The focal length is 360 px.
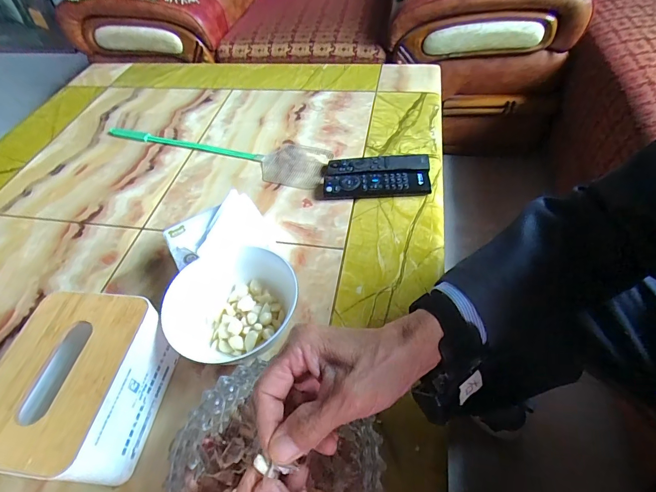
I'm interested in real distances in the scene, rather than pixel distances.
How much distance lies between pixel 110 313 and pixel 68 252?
0.866 ft

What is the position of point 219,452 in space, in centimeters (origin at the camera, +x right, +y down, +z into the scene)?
(-9.8, 18.6, 32.7)

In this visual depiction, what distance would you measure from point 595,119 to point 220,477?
110.5 centimetres

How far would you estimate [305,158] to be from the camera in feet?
2.083

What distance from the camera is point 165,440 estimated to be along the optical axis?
37.2 centimetres

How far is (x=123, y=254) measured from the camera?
0.532 metres

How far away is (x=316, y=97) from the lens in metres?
0.769

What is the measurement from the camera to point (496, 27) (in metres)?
1.013

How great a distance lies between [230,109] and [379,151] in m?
0.345

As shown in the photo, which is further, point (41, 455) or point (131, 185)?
point (131, 185)

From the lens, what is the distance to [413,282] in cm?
46.6

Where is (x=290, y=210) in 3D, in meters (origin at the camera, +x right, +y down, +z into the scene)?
(-0.058, -0.055, 0.564)

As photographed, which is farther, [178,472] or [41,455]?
[178,472]

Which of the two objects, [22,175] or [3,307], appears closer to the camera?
[3,307]

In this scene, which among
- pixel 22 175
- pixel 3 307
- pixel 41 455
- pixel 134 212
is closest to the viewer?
pixel 41 455

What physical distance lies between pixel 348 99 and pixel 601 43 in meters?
0.788

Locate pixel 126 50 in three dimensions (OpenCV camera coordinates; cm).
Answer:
(-68.4, -66.7, 123.9)

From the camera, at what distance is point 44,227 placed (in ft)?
1.902

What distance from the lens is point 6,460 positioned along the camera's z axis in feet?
0.921

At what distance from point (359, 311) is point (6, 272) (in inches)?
20.11

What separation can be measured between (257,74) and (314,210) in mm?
471

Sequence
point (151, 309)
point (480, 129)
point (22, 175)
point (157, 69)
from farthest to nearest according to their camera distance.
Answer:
1. point (480, 129)
2. point (157, 69)
3. point (22, 175)
4. point (151, 309)

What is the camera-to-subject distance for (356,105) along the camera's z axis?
0.735 metres
